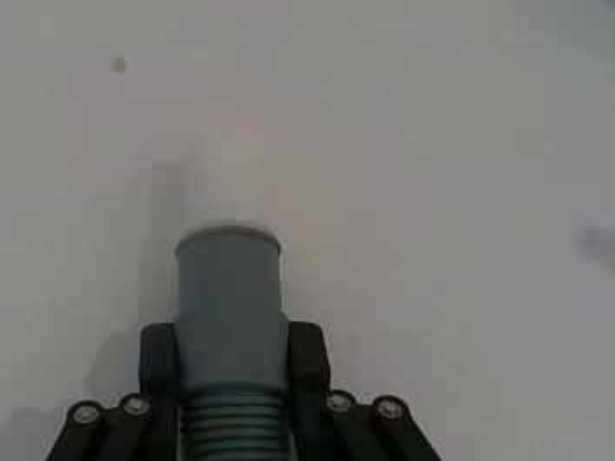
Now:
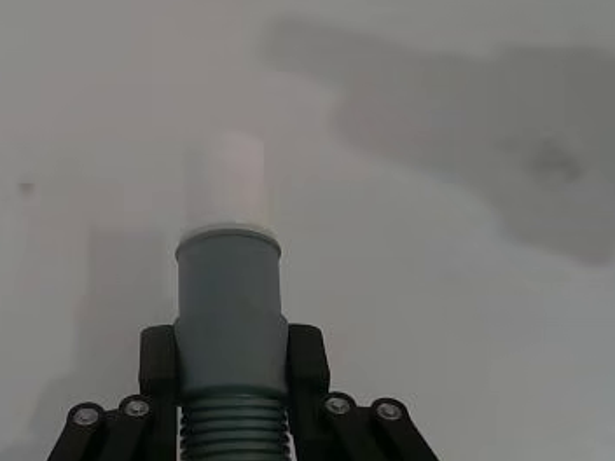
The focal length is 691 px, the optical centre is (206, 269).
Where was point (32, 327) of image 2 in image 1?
[117, 211]
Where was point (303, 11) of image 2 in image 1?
out of view
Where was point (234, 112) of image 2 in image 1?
[377, 5]
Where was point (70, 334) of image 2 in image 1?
[160, 226]
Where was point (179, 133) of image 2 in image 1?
[309, 20]
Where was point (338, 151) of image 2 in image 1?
[494, 66]
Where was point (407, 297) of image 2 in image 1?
[561, 244]
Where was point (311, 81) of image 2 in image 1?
out of view
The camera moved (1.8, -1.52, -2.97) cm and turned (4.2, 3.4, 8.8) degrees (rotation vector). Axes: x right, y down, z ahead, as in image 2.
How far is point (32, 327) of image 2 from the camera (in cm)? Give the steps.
Match in image 1: (117, 211)
Lens distortion: small
Corrected for the turn = (117, 211) rotated by (-4.2, -3.4, -8.8) degrees = (71, 279)
Shift in y = 279 - 327 = -48 px
Pixels from centre = 279 - 269 = 10 px
Depth = (focal length × move down - pixels from centre × move ahead) / shift = (691 × (-1.52) - 10 × (-2.97)) / (-48) = (-1050.32 - (-29.7)) / (-48) = -1020.62 / (-48) = 21.3 cm
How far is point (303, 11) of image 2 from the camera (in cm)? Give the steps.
Match in image 1: out of view, so can't triangulate
Depth ≈ 27.6 cm
